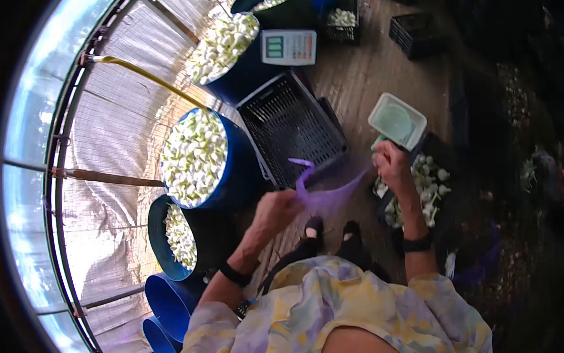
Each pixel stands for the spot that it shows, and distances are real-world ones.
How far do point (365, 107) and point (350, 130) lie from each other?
0.668 feet

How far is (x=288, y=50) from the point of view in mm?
687

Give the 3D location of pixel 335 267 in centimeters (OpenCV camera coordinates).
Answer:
(8.3, 14.6, 28.8)

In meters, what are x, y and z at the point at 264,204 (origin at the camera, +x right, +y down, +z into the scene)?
(-0.033, 0.053, 0.375)

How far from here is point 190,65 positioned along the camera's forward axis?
1086 millimetres

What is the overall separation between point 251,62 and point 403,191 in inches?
39.78

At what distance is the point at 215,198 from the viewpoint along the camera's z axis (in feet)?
3.245

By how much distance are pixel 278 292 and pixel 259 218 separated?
0.142 metres

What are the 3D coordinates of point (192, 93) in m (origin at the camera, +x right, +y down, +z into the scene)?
(-1.362, -1.229, 2.567)

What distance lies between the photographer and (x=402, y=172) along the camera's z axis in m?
0.321

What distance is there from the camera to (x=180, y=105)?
104.52 inches

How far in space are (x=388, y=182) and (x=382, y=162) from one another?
0.048m

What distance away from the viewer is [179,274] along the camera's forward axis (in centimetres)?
122.4

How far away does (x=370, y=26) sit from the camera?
47.52 inches

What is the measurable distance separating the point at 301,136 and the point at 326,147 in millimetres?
134

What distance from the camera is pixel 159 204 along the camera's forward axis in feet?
4.385

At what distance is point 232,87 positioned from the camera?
1.212 meters

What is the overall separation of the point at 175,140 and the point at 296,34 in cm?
92.5
